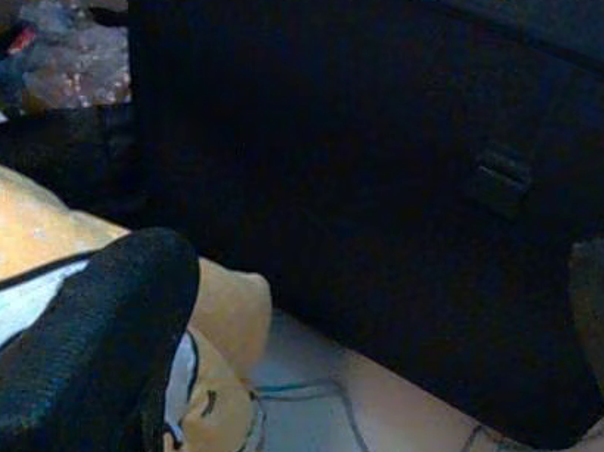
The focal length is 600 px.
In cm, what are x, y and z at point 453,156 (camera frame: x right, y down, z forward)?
(14.9, -6.9, 60.0)

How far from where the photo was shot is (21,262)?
1.076 ft

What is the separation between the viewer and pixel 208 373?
437mm

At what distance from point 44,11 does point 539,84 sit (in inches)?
31.35

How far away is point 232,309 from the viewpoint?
1.662 ft

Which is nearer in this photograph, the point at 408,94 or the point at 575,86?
the point at 575,86

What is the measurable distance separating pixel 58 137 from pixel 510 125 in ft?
2.25

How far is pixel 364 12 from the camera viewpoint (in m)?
0.58

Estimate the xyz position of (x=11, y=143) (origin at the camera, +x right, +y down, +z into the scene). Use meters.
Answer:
(-0.445, -0.127, 0.956)

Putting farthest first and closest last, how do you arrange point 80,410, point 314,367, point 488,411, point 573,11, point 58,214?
point 314,367 → point 488,411 → point 573,11 → point 58,214 → point 80,410

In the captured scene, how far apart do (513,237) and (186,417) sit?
37.4 cm

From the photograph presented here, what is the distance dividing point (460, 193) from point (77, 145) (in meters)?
0.61

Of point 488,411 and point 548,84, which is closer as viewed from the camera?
point 548,84

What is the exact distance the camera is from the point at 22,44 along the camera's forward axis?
1022 mm

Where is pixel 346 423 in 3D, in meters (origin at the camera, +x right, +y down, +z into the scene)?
(0.065, 0.288, 0.900)

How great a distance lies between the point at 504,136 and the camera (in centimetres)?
55.8

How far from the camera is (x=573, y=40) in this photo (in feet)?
1.66

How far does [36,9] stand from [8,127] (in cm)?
19.6

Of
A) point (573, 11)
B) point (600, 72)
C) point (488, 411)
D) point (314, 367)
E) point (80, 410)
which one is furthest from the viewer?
point (314, 367)

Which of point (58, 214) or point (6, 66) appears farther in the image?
point (6, 66)

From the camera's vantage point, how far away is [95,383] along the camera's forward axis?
68mm

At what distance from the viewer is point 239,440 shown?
0.52 metres
